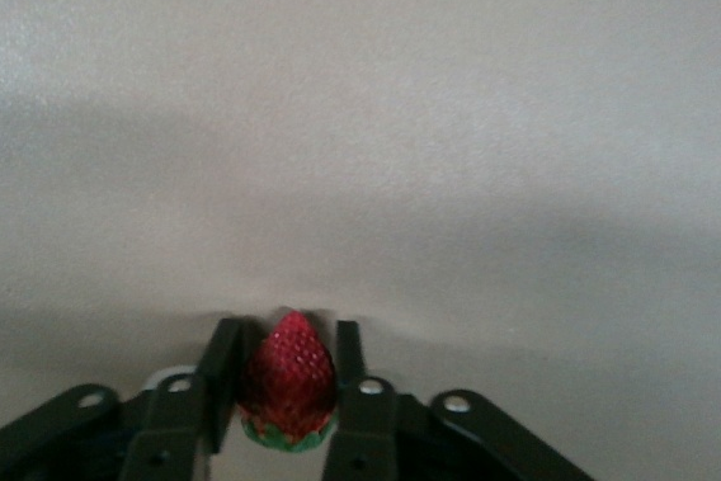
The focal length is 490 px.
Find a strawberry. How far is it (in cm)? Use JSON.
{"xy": [287, 380], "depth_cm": 13.9}
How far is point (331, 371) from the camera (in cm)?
14.7
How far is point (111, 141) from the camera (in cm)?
14.8
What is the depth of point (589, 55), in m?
0.169
